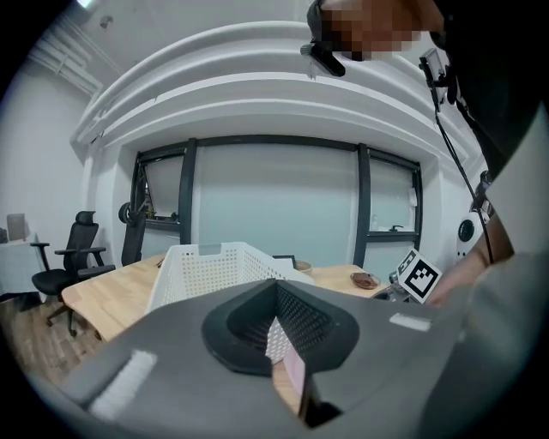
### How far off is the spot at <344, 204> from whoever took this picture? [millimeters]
approx. 1158 mm

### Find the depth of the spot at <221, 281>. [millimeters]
approx. 434 mm

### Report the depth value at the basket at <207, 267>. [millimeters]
approx. 409 mm

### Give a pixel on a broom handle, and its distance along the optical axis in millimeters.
not in frame

